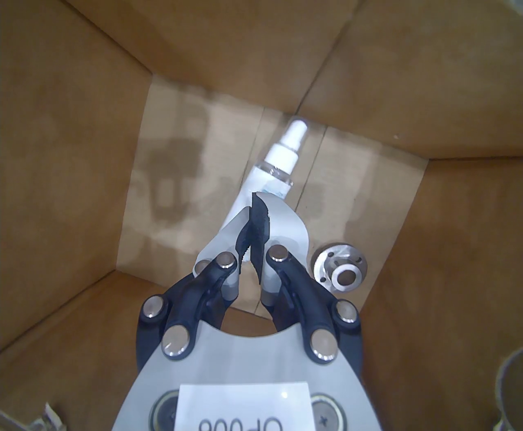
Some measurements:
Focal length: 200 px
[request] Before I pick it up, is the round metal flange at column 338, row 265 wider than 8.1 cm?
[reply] no
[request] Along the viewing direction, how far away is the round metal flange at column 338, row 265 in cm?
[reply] 19.0 cm
